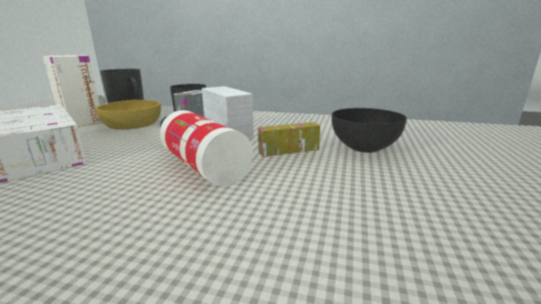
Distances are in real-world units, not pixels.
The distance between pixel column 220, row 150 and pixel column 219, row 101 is 0.19 meters.
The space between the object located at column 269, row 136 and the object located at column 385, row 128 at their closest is 0.02 meters.
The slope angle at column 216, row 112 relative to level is 90 degrees.
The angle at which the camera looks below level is 20 degrees.
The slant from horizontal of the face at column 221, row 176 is 90 degrees.
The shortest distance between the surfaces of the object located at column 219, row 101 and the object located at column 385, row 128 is 0.14 meters.
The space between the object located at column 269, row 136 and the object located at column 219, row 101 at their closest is 0.06 meters.
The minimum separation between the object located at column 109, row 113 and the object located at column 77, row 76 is 0.01 meters.
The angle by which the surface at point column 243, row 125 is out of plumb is 0 degrees.
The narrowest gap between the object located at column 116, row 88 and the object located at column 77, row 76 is 0.05 meters.
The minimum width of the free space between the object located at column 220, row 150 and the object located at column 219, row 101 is 0.04 meters.
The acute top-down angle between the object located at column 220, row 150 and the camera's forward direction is 38 degrees.
